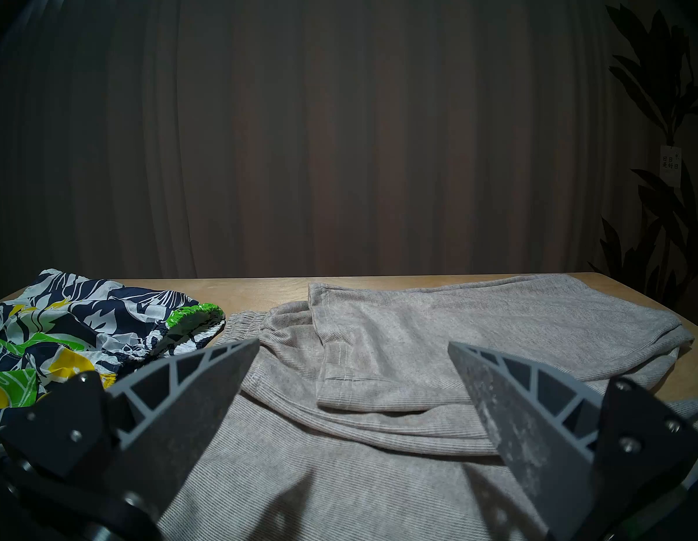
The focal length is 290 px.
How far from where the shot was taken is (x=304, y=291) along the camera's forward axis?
1.432ft

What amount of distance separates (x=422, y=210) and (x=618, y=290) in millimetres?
632

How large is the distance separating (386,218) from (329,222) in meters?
0.201

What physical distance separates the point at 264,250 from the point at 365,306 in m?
0.783

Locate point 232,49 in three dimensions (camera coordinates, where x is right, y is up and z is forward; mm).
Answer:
(-397, 748, 845)

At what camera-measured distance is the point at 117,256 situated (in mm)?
1062

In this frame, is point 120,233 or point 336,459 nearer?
point 336,459

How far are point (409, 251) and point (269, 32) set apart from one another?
88.8 centimetres

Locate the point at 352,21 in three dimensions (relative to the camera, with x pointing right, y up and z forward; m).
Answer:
(0.010, 0.790, 0.789)

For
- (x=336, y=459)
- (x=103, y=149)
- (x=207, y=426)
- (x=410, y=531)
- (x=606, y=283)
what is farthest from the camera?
(x=103, y=149)

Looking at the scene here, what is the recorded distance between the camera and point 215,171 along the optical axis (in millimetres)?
965

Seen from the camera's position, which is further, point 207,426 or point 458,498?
point 458,498

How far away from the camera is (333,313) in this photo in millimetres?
322

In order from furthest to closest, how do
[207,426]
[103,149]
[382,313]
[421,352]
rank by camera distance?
[103,149]
[382,313]
[421,352]
[207,426]

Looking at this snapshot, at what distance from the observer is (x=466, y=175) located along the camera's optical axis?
0.900 meters

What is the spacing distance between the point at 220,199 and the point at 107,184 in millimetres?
499

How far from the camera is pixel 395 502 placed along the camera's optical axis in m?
0.128

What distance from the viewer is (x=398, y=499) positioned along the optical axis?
0.129 m

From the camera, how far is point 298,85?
0.875m

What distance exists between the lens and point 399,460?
0.496 feet

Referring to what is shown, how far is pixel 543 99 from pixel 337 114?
0.693m

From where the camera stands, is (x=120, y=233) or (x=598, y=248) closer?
(x=598, y=248)

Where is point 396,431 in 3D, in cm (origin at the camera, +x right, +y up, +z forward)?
(2.8, -9.7, 16.3)
